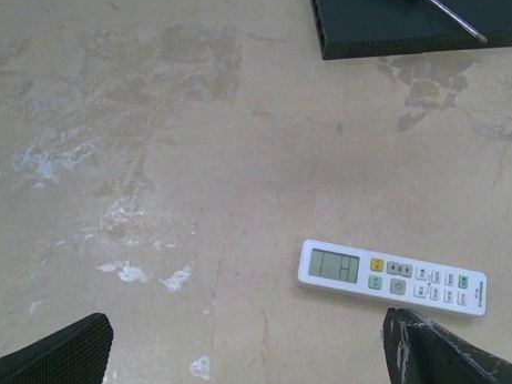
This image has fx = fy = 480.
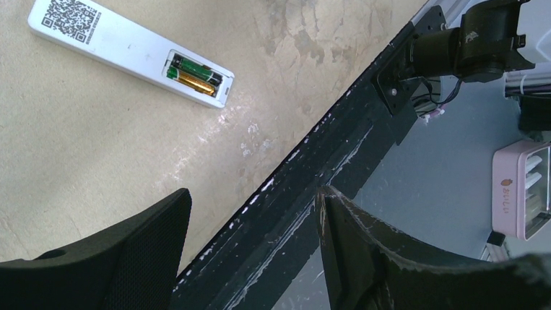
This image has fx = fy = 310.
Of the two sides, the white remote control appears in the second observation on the left.
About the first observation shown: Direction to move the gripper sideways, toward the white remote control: right.
